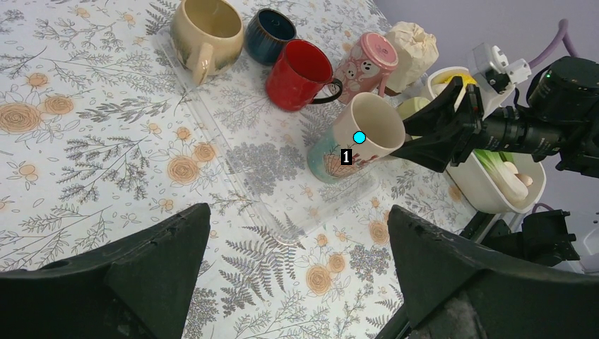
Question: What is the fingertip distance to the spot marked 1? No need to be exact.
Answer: Distance is 261 millimetres.

